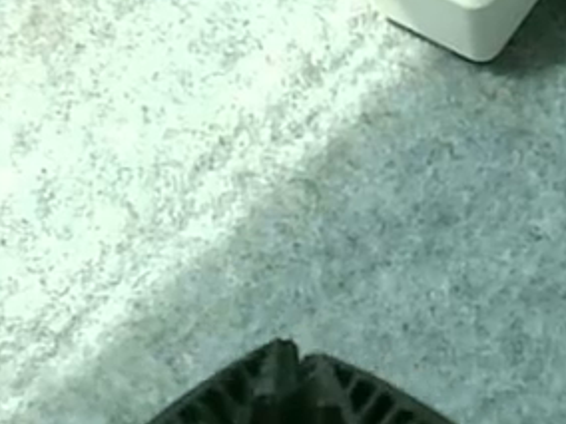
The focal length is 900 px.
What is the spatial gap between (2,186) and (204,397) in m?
0.097

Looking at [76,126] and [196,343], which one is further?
[76,126]

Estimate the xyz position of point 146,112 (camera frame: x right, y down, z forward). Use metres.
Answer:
(-0.028, -0.021, 0.189)

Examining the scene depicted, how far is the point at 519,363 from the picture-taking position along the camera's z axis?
0.151 metres

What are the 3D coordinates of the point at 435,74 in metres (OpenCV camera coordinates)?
(0.030, -0.027, 0.173)

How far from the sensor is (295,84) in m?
0.181

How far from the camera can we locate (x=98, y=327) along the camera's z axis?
0.176m

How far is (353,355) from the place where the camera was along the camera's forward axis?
6.30 inches

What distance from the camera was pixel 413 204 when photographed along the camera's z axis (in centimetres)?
16.6

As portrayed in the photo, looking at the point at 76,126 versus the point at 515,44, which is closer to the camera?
the point at 515,44

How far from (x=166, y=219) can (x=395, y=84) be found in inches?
2.06

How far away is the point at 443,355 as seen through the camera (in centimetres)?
15.5

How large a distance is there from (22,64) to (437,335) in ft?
0.359

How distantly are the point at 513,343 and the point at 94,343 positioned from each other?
0.078 metres

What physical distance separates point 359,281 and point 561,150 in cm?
4.4

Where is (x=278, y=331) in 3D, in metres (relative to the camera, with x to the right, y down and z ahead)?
(-0.001, 0.022, 0.166)

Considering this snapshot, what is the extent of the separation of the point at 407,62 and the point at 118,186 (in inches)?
2.48

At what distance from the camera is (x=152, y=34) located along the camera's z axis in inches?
7.70

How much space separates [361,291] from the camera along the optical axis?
0.536 ft

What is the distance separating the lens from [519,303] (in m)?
0.154
